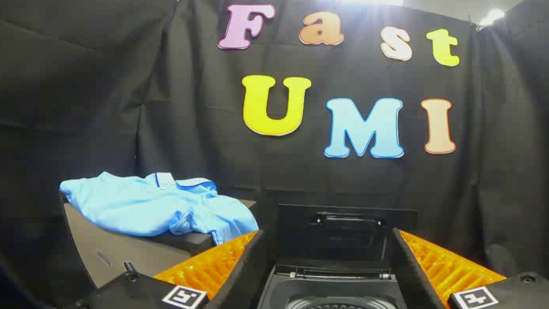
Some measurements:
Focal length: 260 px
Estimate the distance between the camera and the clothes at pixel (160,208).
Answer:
40.3cm
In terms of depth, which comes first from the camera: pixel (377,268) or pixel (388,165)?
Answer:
pixel (377,268)
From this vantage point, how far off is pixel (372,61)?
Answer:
111.8cm
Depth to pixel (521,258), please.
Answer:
60.0cm
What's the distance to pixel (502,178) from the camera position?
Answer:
79.1cm
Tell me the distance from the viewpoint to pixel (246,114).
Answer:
119.1cm
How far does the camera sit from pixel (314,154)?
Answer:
113.1cm
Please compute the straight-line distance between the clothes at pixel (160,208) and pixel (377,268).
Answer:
56.6cm
